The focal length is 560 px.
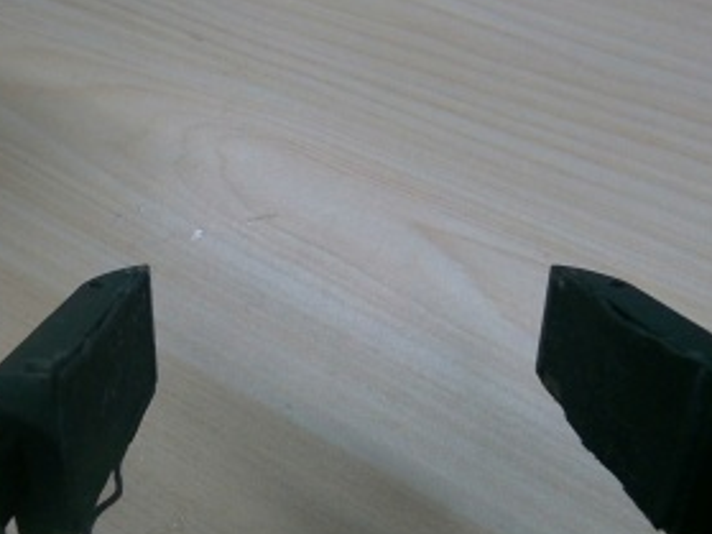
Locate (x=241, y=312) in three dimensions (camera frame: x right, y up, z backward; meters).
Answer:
(-0.032, -0.013, -0.151)

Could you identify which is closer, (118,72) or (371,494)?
(371,494)

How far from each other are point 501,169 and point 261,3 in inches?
4.65

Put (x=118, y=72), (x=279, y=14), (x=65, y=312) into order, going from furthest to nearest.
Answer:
(x=279, y=14), (x=118, y=72), (x=65, y=312)

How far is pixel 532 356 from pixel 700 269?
6.2 cm

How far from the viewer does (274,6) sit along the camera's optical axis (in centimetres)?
21.9

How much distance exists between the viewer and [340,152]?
184 millimetres

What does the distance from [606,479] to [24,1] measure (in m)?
0.260

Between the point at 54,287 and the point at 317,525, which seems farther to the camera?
the point at 54,287

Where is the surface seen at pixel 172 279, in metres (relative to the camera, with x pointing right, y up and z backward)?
(-0.053, -0.004, -0.154)

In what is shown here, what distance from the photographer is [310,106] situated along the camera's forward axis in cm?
19.3

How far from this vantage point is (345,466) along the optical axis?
0.441 feet

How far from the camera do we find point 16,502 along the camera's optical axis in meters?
0.063

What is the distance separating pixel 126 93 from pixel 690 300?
0.191m

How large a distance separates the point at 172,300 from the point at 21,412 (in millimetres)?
92

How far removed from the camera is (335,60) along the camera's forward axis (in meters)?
0.206

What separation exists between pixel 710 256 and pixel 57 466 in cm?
18.3

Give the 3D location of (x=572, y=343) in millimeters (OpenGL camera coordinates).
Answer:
(34, -12, -91)

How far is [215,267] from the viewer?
0.158 metres

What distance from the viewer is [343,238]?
167 millimetres

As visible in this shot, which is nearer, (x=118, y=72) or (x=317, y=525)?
(x=317, y=525)

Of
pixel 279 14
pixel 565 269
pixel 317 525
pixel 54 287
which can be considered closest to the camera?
pixel 565 269

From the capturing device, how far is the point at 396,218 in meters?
0.172
